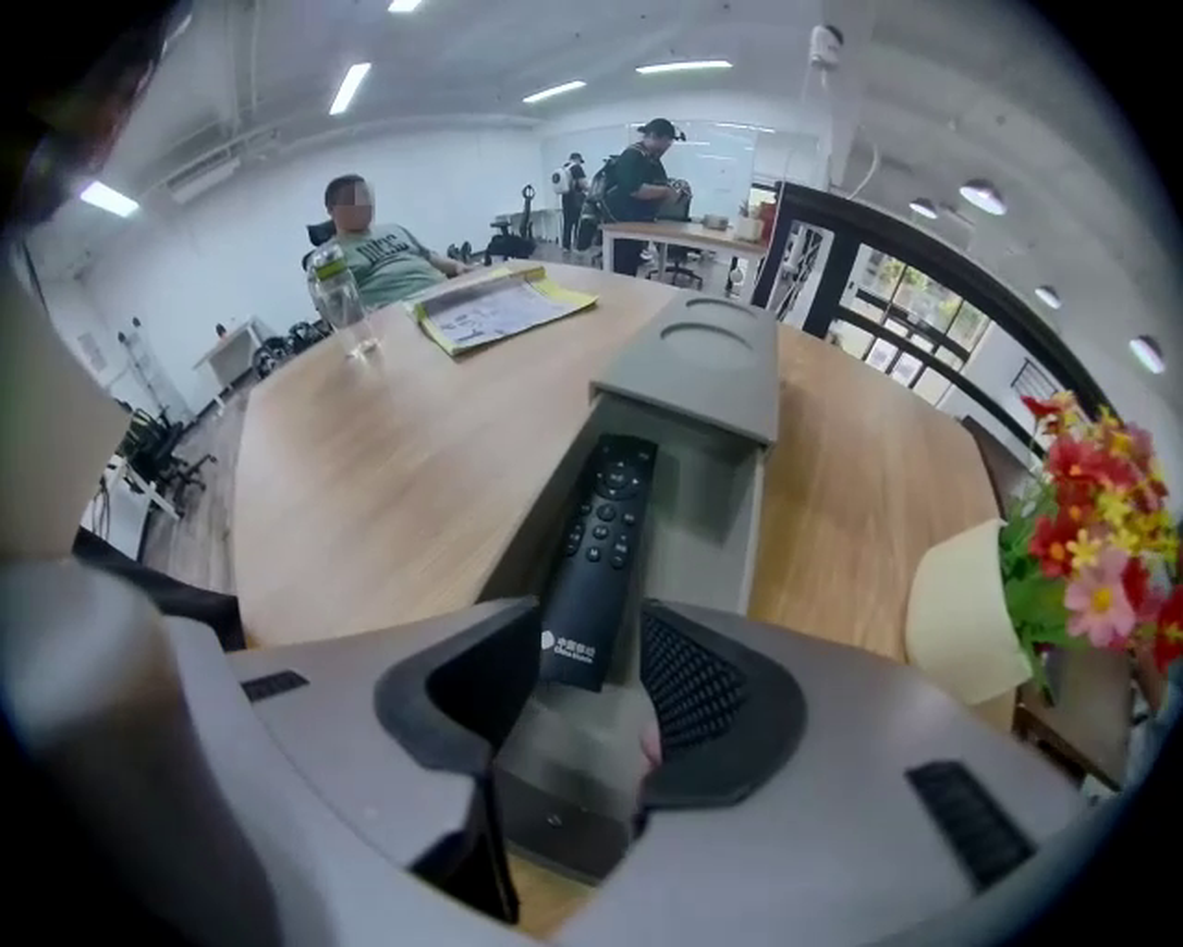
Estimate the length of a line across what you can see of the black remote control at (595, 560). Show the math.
True size ≈ 3.9 cm
Edge pixels: (561, 552), (633, 569)
Apparent size = √((633 - 561)² + (569 - 552)²) = 74 px
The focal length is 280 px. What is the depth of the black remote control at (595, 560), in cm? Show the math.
Depth = focal length × true size / apparent size = 280 × 3.9 / 74 = 14.8 cm
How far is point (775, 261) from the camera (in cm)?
48.2
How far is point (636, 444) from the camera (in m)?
0.183
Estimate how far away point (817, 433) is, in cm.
23.3
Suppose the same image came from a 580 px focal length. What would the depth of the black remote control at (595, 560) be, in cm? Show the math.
Depth = focal length × true size / apparent size = 580 × 3.9 / 74 = 30.6 cm
